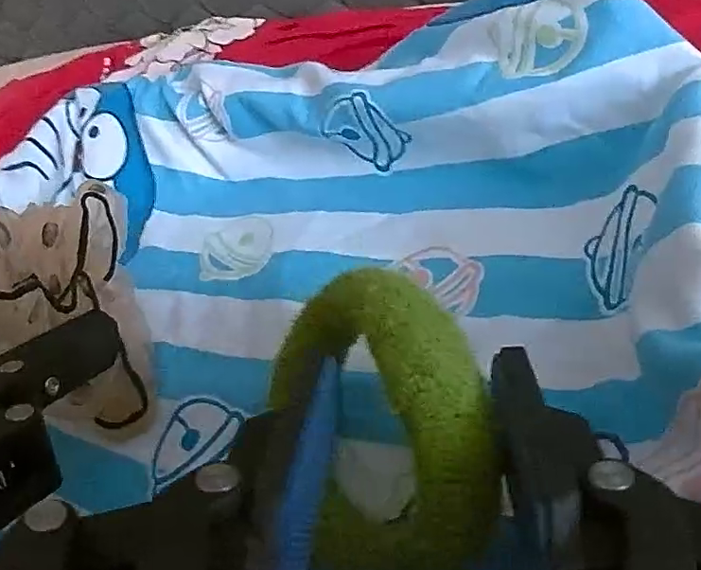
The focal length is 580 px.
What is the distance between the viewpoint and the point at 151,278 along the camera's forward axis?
9.10 inches

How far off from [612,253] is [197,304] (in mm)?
146

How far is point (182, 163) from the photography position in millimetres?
263

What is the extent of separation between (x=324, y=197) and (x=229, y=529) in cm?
17.1

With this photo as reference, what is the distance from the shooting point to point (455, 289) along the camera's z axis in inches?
7.17

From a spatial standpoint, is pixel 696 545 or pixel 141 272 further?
pixel 141 272

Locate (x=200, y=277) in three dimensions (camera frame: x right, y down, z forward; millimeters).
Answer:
(-59, -2, 223)

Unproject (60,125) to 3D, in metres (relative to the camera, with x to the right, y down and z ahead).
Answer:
(-0.155, -0.078, 0.270)

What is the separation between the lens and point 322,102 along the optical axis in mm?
223

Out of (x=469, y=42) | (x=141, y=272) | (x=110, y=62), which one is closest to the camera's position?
(x=469, y=42)

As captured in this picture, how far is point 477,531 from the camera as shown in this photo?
10.0cm

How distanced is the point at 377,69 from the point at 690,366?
17.4 cm

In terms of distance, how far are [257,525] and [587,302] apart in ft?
0.403

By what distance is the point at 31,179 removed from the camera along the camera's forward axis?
0.803 ft

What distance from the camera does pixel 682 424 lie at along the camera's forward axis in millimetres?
95

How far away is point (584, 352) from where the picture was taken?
15.3 cm

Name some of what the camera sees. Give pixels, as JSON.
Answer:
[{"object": "fuzzy green hair ring", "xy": [397, 407]}]

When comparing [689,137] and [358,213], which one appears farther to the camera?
[358,213]
